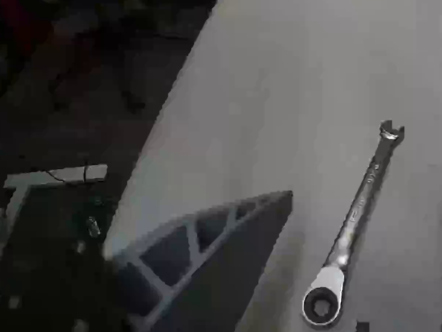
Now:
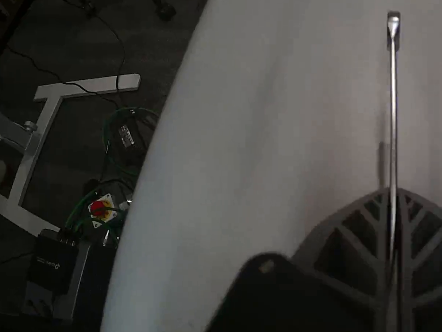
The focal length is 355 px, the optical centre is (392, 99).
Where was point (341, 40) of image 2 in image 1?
[294, 79]
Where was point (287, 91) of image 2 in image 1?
[250, 117]
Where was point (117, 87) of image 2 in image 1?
[85, 177]
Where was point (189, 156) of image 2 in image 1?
[168, 168]
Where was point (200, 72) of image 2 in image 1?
[179, 108]
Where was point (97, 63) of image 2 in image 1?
[66, 154]
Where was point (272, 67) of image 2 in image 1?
[238, 101]
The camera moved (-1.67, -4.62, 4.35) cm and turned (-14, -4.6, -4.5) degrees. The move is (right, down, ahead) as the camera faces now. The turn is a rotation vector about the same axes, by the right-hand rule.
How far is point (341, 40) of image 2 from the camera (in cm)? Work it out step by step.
Match in image 1: (294, 79)
Lens distortion: small
With the camera's turn undone = (294, 79) rotated by (14, 4.6, 4.5) degrees = (326, -17)
Shift in y = -17 - 40 = -57 px
Pixels from centre = -17 - 99 = -116 px
Depth = (focal length * move down - pixels from centre * move ahead) / shift = (355 * (-4.62) - (-116) * 4.35) / (-57) = (-1640.1 - (-504.6)) / (-57) = -1135.5 / (-57) = 19.9 cm
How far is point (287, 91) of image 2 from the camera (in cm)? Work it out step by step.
Match in image 1: (250, 117)
Lens distortion: small
With the camera's turn undone = (250, 117) rotated by (14, 4.6, 4.5) degrees = (282, 20)
Shift in y = 20 - 91 = -71 px
Pixels from centre = 20 - 99 = -79 px
Depth = (focal length * move down - pixels from centre * move ahead) / shift = (355 * (-4.62) - (-79) * 4.35) / (-71) = (-1640.1 - (-343.65)) / (-71) = -1296.45 / (-71) = 18.3 cm
